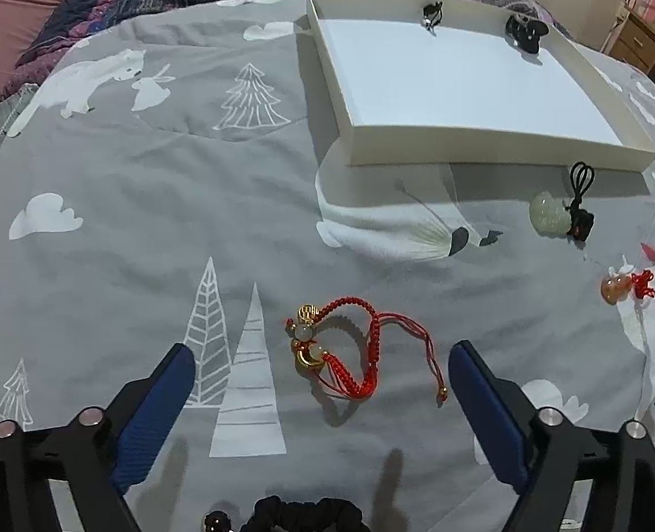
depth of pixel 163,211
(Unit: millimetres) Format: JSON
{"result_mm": 182}
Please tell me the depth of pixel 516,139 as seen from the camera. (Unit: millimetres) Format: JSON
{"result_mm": 187}
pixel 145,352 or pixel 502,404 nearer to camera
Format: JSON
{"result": "pixel 502,404"}
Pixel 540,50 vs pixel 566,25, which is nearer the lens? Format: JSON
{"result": "pixel 540,50"}
